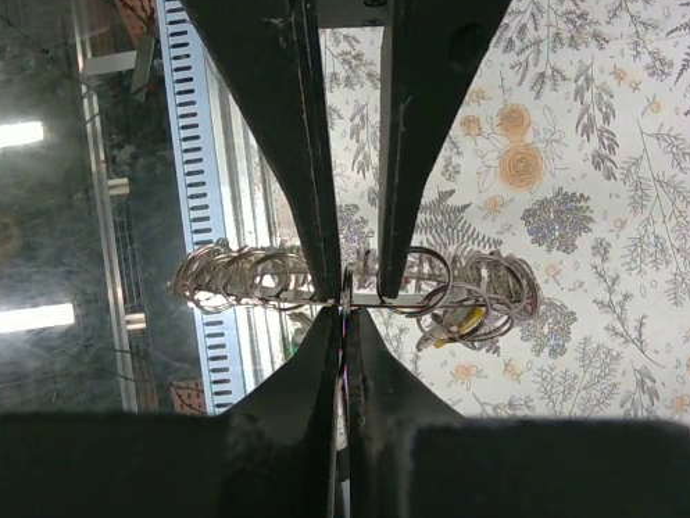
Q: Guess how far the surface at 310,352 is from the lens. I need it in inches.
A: 4.2 inches
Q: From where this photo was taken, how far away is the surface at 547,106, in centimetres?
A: 47.9 centimetres
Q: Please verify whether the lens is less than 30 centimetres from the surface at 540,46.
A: No
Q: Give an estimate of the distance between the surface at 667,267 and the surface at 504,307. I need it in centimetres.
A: 38.5 centimetres
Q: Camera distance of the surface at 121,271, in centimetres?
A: 52.1 centimetres
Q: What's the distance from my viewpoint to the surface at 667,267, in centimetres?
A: 48.0 centimetres
